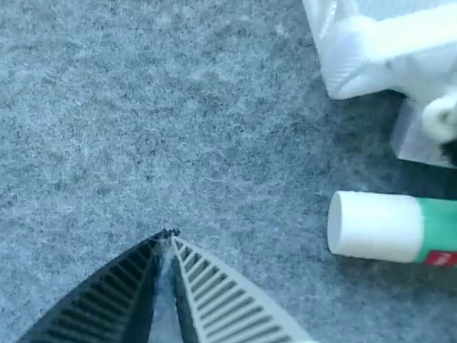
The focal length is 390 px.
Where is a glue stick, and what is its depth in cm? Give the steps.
Position in the image: (392, 227)
Opposite edges: (390, 261), (395, 195)
Apparent size = √((395 − 390)² + (261 − 195)²) = 66 px
Physical size ≈ 1.9 cm
Depth = focal length × physical size ÷ apparent size = 390 × 1.9 ÷ 66 = 11.2 cm
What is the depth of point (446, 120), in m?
0.111
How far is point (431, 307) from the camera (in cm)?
12.1
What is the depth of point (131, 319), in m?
0.091
